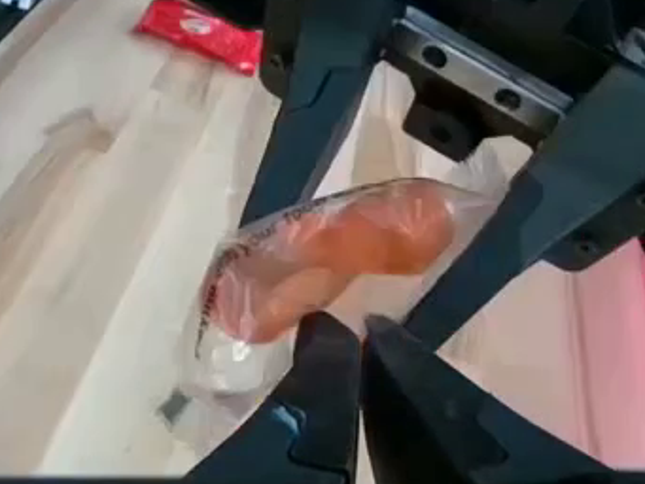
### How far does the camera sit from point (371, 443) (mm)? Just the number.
97

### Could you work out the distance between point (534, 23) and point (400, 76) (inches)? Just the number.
12.5

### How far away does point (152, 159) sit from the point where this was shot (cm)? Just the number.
34.3

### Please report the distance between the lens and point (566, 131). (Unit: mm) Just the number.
122

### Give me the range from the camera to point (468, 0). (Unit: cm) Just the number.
13.8

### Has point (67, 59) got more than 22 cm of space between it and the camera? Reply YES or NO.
YES.

